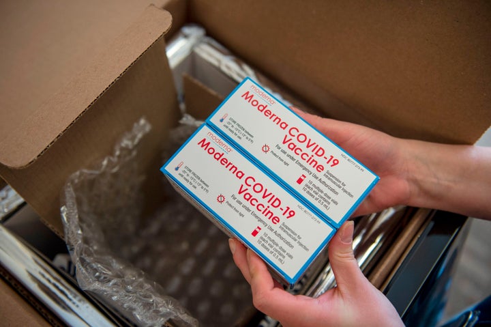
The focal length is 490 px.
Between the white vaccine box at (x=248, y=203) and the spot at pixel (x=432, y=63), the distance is 20.1 centimeters.
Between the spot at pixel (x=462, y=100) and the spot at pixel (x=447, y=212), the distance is 11.0 centimeters.
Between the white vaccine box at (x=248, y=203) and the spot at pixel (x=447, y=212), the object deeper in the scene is the spot at pixel (x=447, y=212).
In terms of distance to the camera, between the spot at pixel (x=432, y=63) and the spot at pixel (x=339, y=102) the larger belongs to the spot at pixel (x=339, y=102).
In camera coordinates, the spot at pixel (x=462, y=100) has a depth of 42.3 centimeters.
